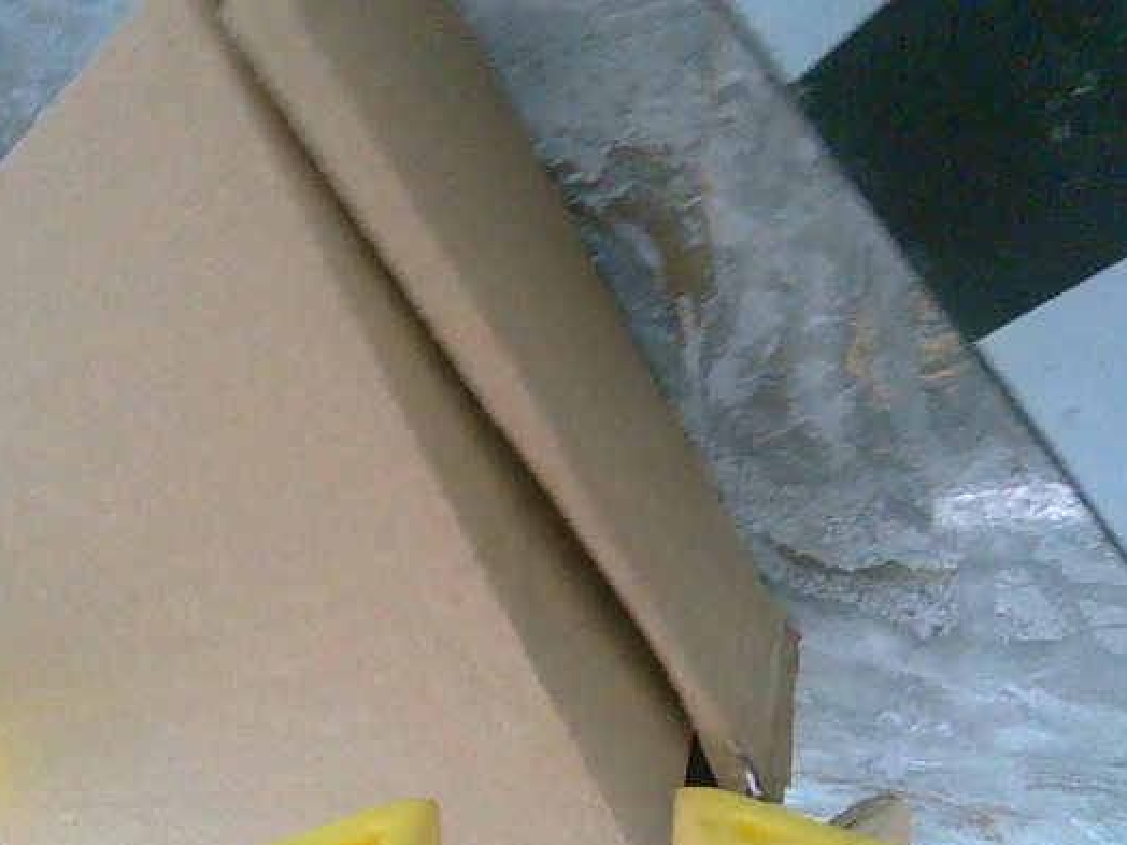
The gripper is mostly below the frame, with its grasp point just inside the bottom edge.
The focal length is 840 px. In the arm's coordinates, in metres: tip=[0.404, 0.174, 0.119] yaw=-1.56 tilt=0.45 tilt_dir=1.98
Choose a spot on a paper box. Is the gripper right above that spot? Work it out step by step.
Paper box: pixel (183, 476)
Spot straight below the gripper: (756, 422)
Offset right in the picture ≈ -0.090 m
Offset up in the picture ≈ 0.004 m
Picture right, in the arm's axes = (cos(yaw), sin(yaw)) = (cos(-1.56), sin(-1.56)) = (0.011, -1.000)
Picture up, in the arm's axes = (-sin(yaw), cos(yaw)) = (1.000, 0.011)
Move = offset right * picture right + offset up * picture up = -0.090 * (0.011, -1.000) + 0.004 * (1.000, 0.011) = (0.003, 0.090) m
Goal = tip + move = (0.404, 0.174) + (0.003, 0.090) = (0.407, 0.264) m
Distance to move = sqrt(0.003^2 + 0.090^2) = 0.090 m
Lined up (within 0.02 m)? 0.090 >= 0.02, so no
